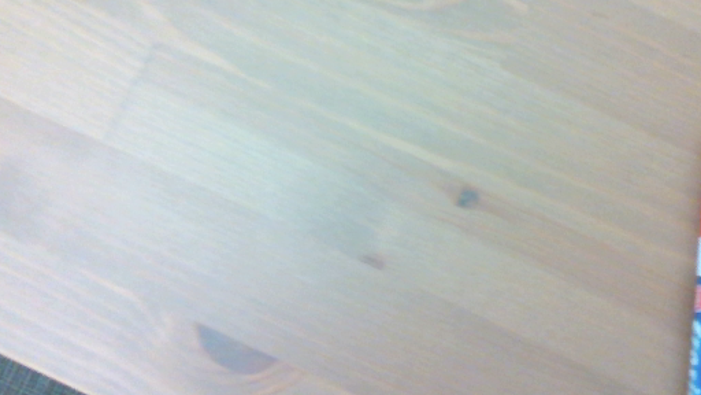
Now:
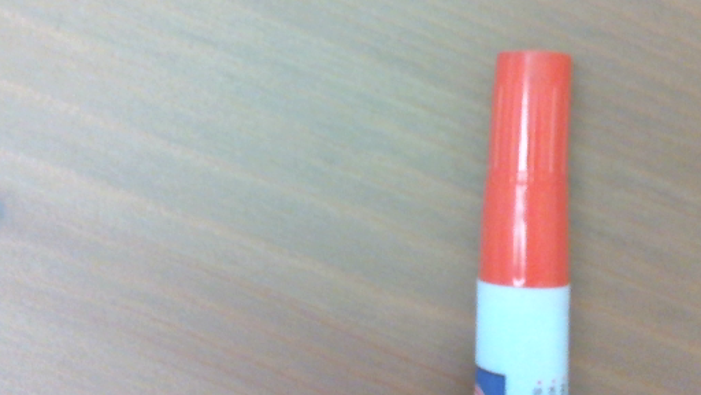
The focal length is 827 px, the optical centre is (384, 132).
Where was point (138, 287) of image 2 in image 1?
[537, 234]
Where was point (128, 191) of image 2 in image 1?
[534, 190]
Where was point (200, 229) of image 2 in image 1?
[566, 209]
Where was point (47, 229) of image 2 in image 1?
[497, 205]
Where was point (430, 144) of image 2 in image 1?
[674, 175]
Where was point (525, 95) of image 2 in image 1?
out of view
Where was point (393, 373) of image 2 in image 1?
[653, 281]
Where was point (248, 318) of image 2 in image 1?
[587, 252]
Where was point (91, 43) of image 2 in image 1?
[520, 121]
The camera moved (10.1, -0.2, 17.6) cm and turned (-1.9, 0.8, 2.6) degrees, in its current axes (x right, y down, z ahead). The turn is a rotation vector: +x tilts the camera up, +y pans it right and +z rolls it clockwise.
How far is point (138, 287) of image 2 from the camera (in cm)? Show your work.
Match in image 1: (537, 234)
Lens distortion: small
Corrected for the turn = (537, 234) rotated by (1.9, -0.8, -2.6) degrees = (528, 199)
Parallax in x = 528 - 138 = 390 px
Pixels from centre = 528 - 384 = 144 px
Depth = (focal length * move right - pixels from centre * move ahead) / parallax = (827 * 10.1 - 144 * 17.6) / 390 = (8352.7 - 2534.4) / 390 = 5818.3 / 390 = 14.9 cm
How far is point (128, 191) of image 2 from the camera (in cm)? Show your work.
Match in image 1: (534, 190)
Lens distortion: small
Corrected for the turn = (534, 190) rotated by (1.9, -0.8, -2.6) degrees = (524, 156)
Parallax in x = 524 - 128 = 396 px
Pixels from centre = 524 - 384 = 140 px
Depth = (focal length * move right - pixels from centre * move ahead) / parallax = (827 * 10.1 - 140 * 17.6) / 396 = (8352.7 - 2464) / 396 = 5888.7 / 396 = 14.9 cm
